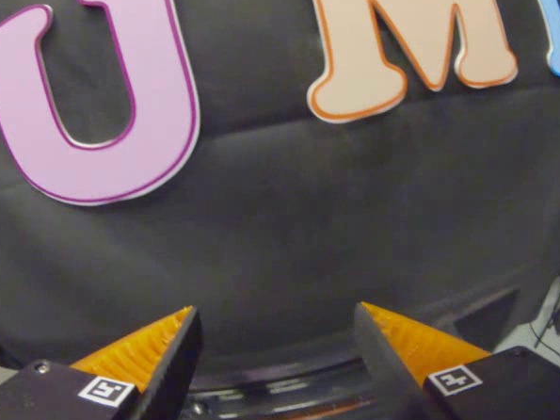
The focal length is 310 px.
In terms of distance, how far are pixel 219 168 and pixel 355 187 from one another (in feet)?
0.527

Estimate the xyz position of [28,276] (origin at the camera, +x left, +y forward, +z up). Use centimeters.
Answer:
(37.8, 34.1, -12.4)

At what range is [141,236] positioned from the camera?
0.342 meters

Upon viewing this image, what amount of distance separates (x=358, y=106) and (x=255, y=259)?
0.780ft

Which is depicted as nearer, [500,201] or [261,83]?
[261,83]

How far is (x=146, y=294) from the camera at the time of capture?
37.1cm

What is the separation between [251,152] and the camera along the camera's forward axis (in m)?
0.320

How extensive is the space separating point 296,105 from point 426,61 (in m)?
0.171

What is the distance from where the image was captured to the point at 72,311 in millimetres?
371

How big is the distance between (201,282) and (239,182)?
6.21 inches

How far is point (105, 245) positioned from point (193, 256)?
114 mm

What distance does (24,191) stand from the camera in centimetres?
29.1

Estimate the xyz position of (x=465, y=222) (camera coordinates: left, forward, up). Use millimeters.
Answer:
(-288, 419, -27)

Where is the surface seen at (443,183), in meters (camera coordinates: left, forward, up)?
(-0.227, 0.384, 0.039)

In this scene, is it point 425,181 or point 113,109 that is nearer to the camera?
point 113,109

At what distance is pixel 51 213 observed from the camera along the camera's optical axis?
0.311 metres

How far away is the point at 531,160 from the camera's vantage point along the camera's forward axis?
394mm

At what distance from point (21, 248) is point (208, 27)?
413 millimetres

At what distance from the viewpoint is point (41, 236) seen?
322 mm

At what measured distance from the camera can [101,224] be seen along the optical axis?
328mm
